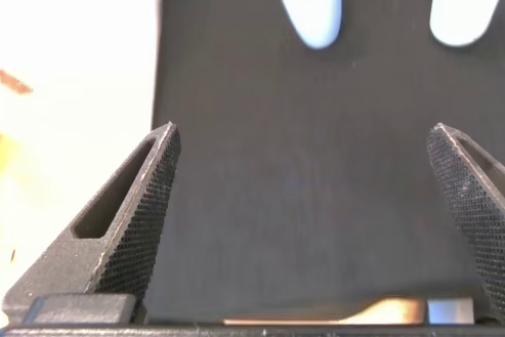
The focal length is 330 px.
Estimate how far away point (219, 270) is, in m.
0.37
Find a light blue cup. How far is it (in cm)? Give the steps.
Location: (312, 9)
Edge pixels: (285, 8), (340, 8)
Apparent span = 340 - 285 = 55 px
Actual span: about 7.2 cm
Depth = focal length * actual span / apparent span = 330 * 7.2 / 55 = 43.2 cm
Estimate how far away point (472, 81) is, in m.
0.38
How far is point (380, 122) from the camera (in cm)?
39.3
